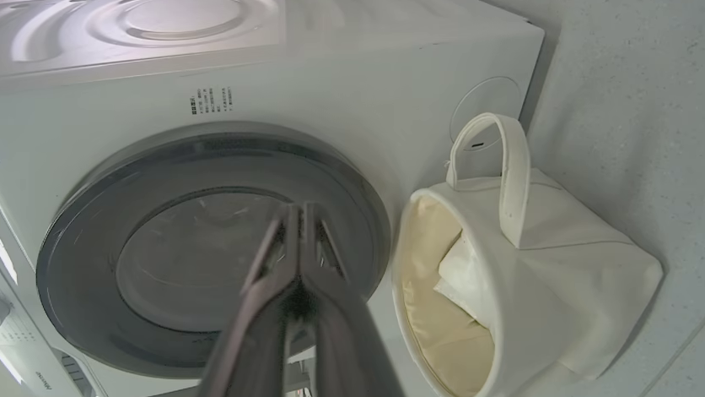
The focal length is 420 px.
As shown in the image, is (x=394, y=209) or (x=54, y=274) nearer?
(x=54, y=274)

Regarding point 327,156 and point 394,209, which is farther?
point 394,209

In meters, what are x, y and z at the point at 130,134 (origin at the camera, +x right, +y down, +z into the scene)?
(-0.250, -0.070, 0.439)

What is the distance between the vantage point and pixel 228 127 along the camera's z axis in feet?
1.514

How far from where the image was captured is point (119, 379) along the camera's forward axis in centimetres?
66.9

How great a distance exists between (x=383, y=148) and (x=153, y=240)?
0.331 m

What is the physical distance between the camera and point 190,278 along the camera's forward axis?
0.613 meters

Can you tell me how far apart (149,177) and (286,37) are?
9.38 inches

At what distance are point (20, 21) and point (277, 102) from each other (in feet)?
1.458

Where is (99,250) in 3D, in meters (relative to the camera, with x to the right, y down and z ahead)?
(-0.317, 0.067, 0.495)

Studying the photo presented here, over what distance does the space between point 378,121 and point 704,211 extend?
31.9 cm

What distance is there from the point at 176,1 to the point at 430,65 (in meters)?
0.450

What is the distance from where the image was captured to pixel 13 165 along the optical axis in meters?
0.418

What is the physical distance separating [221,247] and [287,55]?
0.309 metres

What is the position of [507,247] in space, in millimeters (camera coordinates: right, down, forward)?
(141, 45, 409)

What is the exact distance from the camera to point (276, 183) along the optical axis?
0.510m

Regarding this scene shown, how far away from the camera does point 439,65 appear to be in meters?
0.500

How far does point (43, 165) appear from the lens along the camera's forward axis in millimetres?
429

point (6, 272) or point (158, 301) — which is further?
point (158, 301)

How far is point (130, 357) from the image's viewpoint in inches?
24.33

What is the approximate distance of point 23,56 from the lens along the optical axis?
436mm
